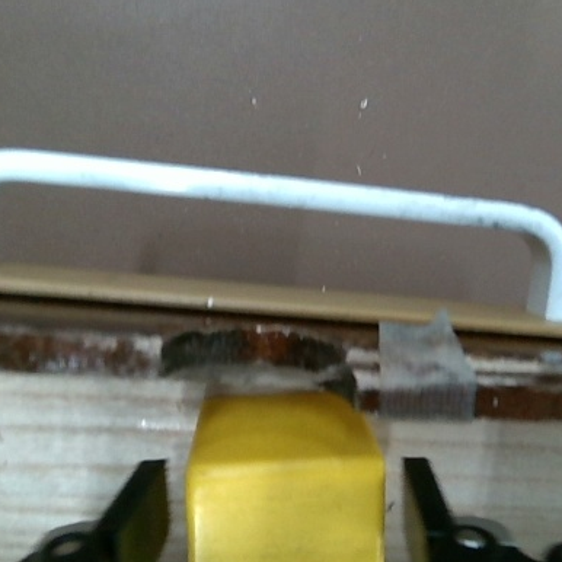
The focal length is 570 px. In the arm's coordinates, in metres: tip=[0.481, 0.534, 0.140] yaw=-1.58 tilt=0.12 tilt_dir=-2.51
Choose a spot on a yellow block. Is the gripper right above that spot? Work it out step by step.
Yellow block: at (284, 471)
Going straight down, the gripper lands at: (285, 481)
Offset right in the image ≈ 0.000 m
Offset up in the image ≈ 0.024 m
Image right, in the arm's axes = (cos(yaw), sin(yaw)) = (cos(-1.58), sin(-1.58)) = (-0.009, -1.000)
Image up, in the arm's axes = (-sin(yaw), cos(yaw)) = (1.000, -0.009)
Move = offset right * image right + offset up * image up = 0.000 * (-0.009, -1.000) + 0.024 * (1.000, -0.009) = (0.024, 0.000) m
Target = tip + move = (0.481, 0.534) + (0.024, 0.000) = (0.505, 0.534) m
Length of the move = sqrt(0.024^2 + 0.000^2) = 0.024 m
Lined up (within 0.02 m)? 0.024 >= 0.02, so no
